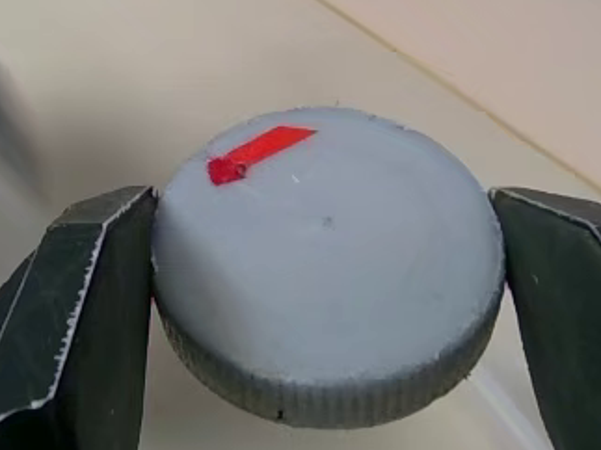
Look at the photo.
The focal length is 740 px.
Planning a pinch grasp: is the lid at (326, 259) narrower than the 2 centimetres finger gap? Return a boolean.
False
Find the depth of the lid at (326, 259). Roughly is fine. Spell it out.
Nine centimetres
